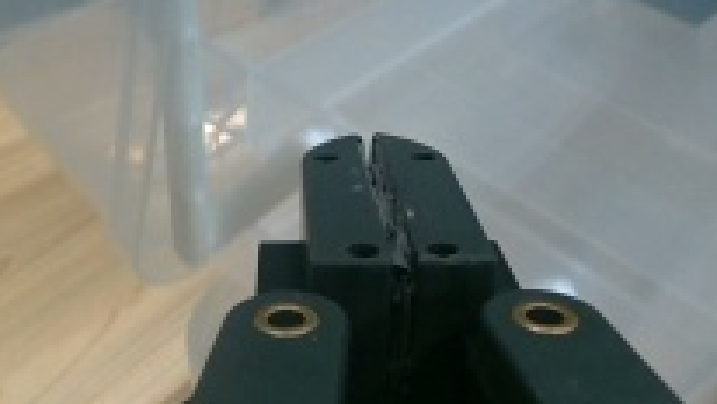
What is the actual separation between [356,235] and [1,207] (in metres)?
0.354

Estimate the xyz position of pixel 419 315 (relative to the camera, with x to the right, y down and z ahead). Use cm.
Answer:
(0.7, 1.3, 8.7)

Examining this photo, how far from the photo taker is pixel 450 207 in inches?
3.88

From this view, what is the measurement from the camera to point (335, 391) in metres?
0.066

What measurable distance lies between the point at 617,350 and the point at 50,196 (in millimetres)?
380

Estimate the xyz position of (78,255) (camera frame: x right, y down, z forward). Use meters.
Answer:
(-0.142, 0.027, 0.373)

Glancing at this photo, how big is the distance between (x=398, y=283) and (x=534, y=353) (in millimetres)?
21

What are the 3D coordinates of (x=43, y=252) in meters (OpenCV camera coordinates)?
(-0.159, 0.026, 0.371)

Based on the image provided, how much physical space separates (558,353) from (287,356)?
26 mm

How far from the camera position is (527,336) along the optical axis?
7.5 cm

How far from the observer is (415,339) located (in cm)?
8.7

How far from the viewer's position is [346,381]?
0.069 metres

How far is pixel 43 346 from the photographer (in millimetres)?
331

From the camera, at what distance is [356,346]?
8.7 cm

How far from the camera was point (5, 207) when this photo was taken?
39.0 centimetres

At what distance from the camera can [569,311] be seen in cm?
8.0
